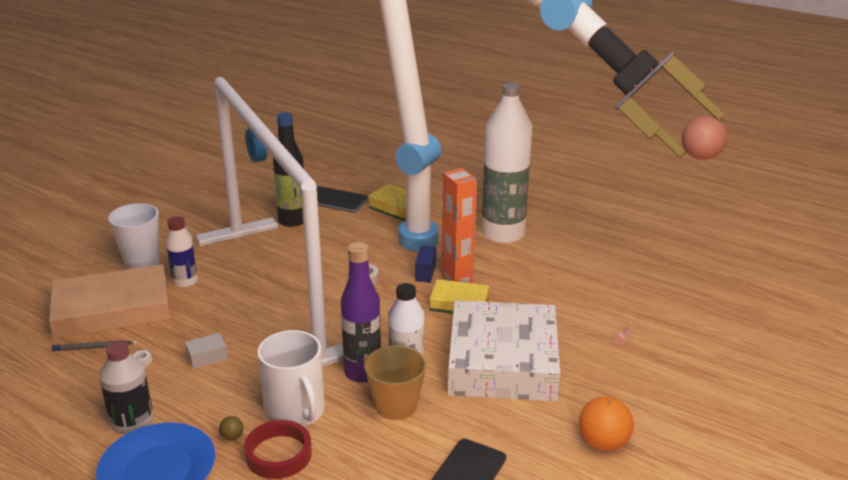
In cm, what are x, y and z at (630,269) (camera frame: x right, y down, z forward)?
(39.0, 5.6, 173.7)

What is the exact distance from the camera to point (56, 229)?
6.090 ft

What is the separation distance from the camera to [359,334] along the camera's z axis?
1402 mm

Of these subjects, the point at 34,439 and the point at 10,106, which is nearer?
the point at 34,439

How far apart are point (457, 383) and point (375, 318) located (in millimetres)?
161

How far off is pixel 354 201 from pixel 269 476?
79.1cm

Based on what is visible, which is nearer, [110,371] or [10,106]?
[110,371]

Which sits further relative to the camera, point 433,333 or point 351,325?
point 433,333

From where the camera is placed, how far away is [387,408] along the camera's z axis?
1361 mm

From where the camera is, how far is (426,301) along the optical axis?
164.3 centimetres

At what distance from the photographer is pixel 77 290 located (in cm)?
160.3

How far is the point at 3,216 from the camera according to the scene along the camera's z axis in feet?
6.236

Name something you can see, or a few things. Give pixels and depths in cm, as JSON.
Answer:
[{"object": "phone", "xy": [340, 199], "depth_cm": 195.2}, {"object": "pen", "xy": [86, 345], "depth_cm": 151.5}]

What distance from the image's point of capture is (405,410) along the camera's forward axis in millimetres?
1366

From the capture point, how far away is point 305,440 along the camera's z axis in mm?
1304

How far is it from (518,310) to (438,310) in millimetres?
158

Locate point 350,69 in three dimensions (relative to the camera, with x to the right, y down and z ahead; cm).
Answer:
(-21.1, -48.9, 264.2)

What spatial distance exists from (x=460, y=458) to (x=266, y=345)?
1.081ft
